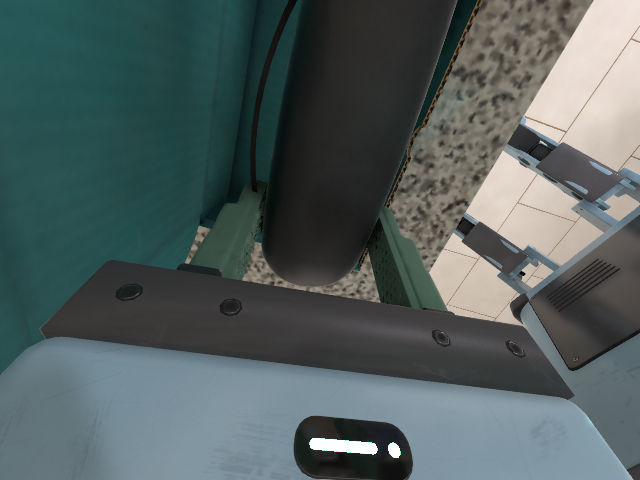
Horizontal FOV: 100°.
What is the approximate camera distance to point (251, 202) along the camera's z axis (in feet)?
0.396

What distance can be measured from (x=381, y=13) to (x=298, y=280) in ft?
0.374

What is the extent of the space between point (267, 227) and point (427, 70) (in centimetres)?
9.2

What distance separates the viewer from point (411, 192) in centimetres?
27.4

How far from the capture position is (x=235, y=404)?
0.043 metres

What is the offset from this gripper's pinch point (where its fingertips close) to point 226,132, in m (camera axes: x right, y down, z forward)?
(-0.077, -0.072, 0.070)

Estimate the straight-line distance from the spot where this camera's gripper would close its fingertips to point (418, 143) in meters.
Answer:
0.155

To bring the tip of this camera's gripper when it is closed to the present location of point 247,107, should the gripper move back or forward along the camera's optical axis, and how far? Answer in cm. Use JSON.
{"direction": "forward", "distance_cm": 8.9}

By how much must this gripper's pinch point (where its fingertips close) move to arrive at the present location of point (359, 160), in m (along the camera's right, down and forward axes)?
(0.017, -0.015, -0.042)

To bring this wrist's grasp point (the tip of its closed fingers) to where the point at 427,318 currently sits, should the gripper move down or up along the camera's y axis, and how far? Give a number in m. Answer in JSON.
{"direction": "down", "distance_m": 0.038}

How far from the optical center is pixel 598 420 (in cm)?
22.2

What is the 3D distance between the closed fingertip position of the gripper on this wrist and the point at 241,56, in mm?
148

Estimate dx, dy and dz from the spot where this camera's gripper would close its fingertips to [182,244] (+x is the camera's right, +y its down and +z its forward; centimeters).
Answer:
(-10.1, 2.1, 4.6)

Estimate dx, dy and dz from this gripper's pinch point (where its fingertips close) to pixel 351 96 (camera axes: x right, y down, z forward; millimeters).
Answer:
(12, -35, -53)

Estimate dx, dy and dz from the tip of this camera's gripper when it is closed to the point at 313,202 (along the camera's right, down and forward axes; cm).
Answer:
(-0.2, 0.1, -3.5)

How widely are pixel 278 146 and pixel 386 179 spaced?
49 millimetres

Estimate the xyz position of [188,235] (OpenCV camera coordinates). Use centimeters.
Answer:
(-10.1, -0.3, 20.4)

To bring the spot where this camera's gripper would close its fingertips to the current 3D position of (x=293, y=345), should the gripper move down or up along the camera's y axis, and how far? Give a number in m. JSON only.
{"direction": "down", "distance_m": 0.039}

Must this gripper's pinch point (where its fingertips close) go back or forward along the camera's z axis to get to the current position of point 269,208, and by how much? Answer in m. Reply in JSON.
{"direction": "back", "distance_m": 0.028}

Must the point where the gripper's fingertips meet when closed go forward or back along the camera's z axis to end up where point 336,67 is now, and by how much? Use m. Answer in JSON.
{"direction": "back", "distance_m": 0.058}
